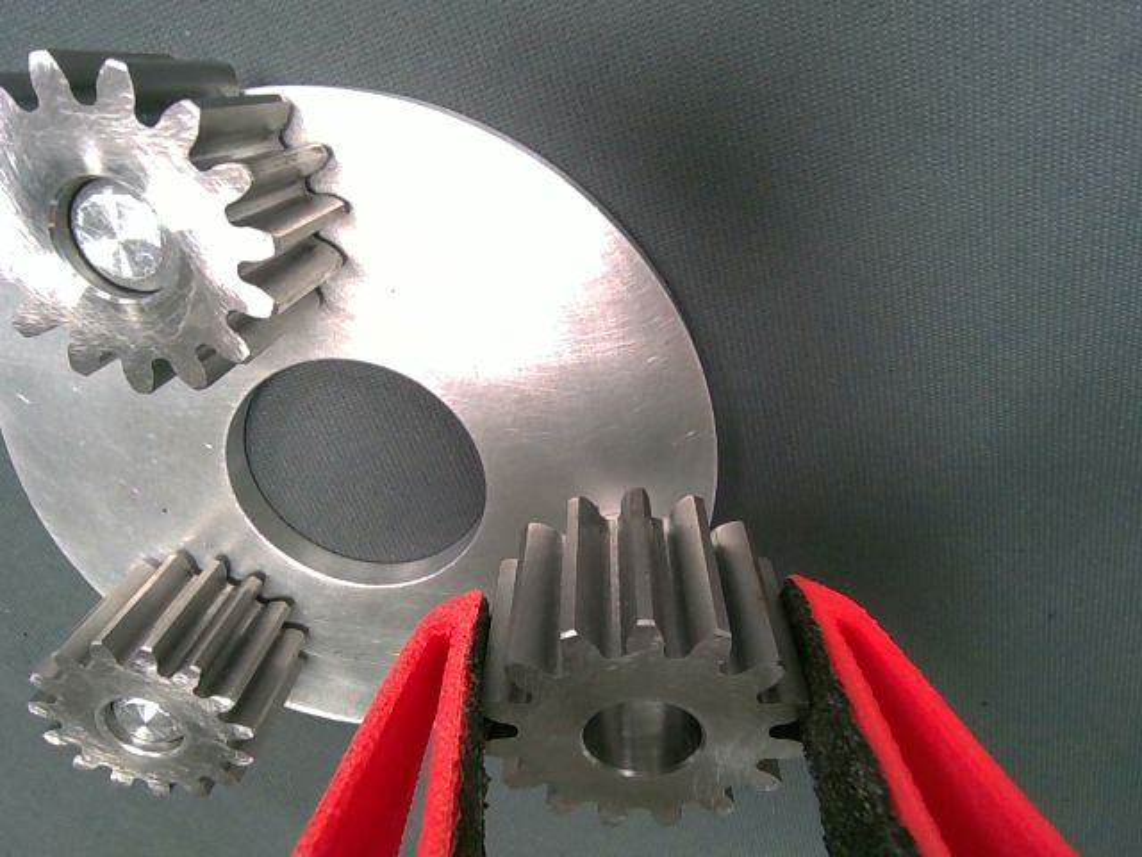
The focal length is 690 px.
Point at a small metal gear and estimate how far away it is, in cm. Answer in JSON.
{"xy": [634, 688], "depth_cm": 8.0}
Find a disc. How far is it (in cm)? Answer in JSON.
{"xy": [536, 375], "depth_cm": 11.9}
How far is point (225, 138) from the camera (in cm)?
8.6
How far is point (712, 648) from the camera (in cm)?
7.7
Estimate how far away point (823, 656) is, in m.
0.077
